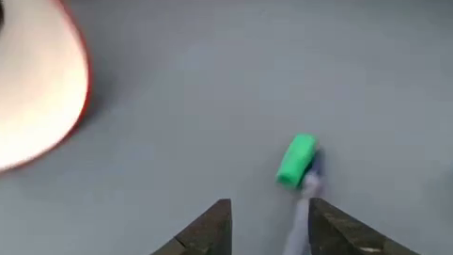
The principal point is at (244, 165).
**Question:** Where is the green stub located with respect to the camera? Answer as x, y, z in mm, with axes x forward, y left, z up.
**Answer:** (127, -23, 0)

